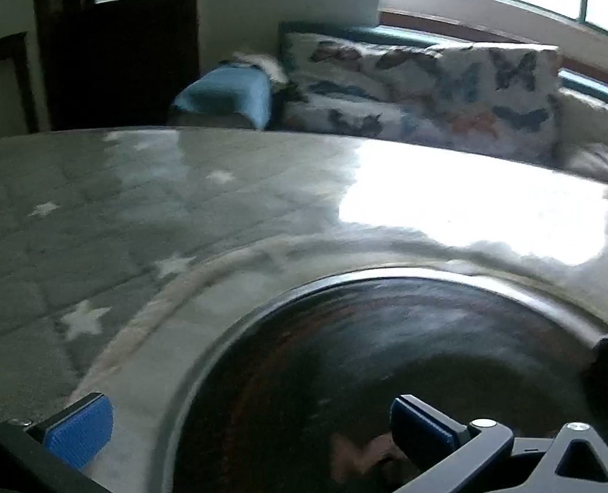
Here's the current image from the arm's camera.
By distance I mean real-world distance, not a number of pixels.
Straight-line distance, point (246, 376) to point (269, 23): 5.8ft.
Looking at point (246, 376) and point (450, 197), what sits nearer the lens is point (246, 376).
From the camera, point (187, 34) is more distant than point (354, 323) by 4.9ft.
